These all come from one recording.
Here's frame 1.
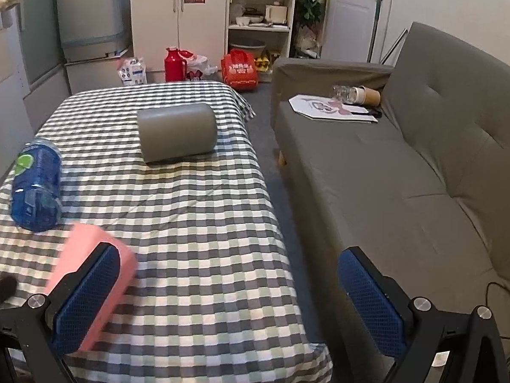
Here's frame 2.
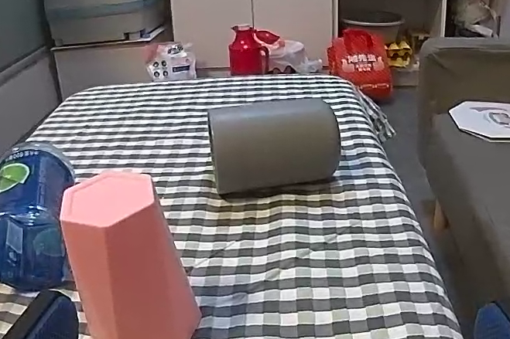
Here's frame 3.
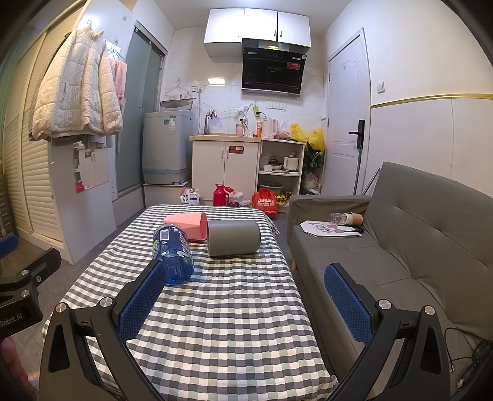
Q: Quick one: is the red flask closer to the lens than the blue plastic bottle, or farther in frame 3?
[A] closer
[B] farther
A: [B]
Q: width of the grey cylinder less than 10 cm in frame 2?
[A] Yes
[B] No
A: [A]
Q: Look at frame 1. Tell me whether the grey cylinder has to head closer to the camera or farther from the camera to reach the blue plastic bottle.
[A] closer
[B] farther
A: [A]
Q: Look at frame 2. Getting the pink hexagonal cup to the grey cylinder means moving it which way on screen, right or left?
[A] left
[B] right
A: [B]
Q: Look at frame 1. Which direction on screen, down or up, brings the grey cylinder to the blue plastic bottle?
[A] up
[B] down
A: [B]
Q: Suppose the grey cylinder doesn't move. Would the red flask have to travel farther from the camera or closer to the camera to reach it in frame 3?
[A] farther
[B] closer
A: [B]
